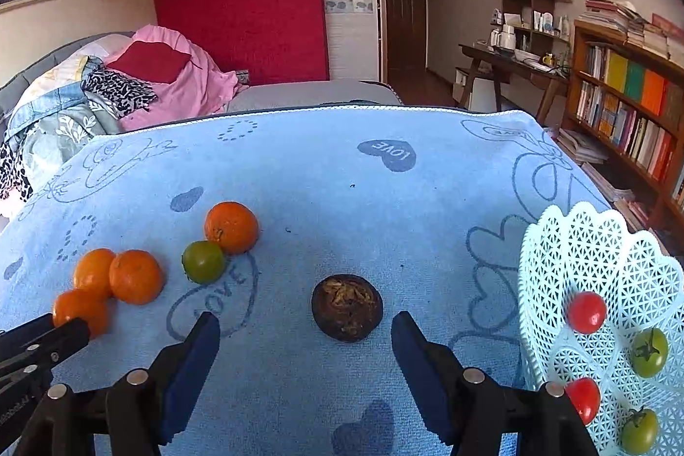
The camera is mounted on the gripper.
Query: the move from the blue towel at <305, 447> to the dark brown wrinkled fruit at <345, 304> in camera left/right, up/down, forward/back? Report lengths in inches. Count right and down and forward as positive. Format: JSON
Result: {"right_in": 0.9, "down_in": -2.7, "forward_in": 1.4}
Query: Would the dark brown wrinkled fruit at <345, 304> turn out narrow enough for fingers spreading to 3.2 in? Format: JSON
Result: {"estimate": true}
